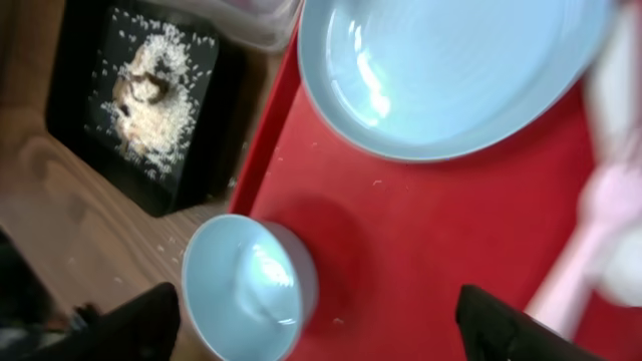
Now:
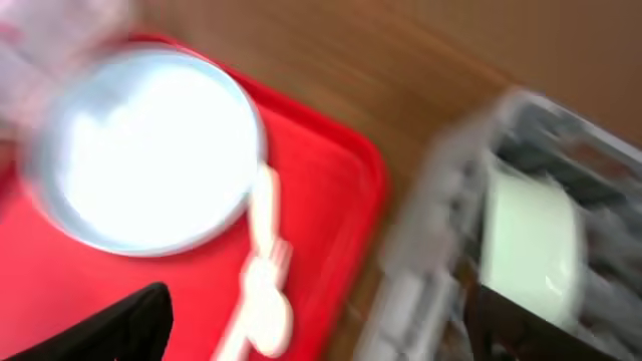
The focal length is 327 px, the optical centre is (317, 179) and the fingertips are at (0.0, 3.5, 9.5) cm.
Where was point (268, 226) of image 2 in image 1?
[624, 110]
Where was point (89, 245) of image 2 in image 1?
[358, 147]
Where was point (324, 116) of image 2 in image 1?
out of view
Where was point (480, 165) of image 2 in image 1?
out of view
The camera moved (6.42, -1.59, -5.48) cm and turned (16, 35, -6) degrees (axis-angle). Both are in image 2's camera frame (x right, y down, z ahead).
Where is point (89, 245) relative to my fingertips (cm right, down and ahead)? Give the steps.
In image 1: (358, 147)
Lens distortion: too large to triangulate
Depth by eye ≈ 25.5 cm
Right of the camera ≈ -18.0 cm
Down from the camera ≈ 5.2 cm
Offset = (right, down, depth) − fingertips = (-18.0, 5.2, 25.5) − (0.0, 3.5, 9.5) = (-18.0, 1.7, 16.0) cm
Between the fingers? no
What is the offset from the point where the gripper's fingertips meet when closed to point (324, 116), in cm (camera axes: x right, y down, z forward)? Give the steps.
In image 1: out of view, so can't triangulate
Depth by eye ≈ 31.5 cm
Right of the camera = (x − centre x) × depth / focal length = (324 − 317) × 31.5 / 327 = 0.7 cm
Down from the camera = (y − centre y) × depth / focal length = (116 − 179) × 31.5 / 327 = -6.1 cm
Offset = (right, down, depth) − fingertips = (0.7, -6.1, 31.5) − (0.0, 3.5, 9.5) = (0.7, -9.6, 22.0) cm
Between the fingers? no
